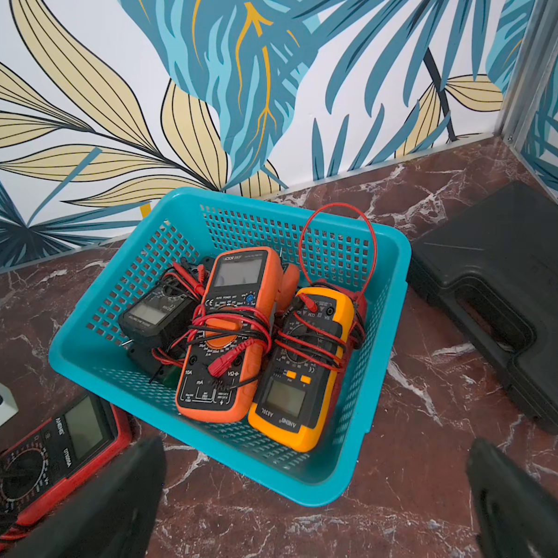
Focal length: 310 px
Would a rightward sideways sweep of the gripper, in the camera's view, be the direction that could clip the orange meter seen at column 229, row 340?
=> No.
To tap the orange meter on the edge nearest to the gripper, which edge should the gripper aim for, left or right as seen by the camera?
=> Right.
